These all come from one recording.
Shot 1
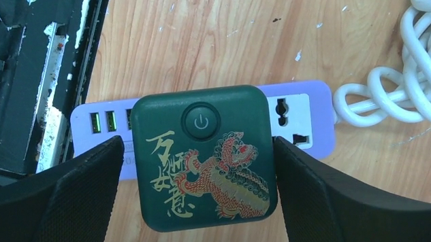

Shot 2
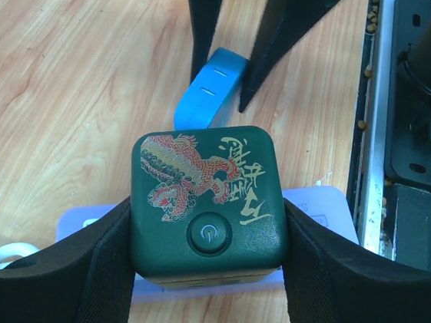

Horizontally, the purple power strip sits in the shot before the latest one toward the left.
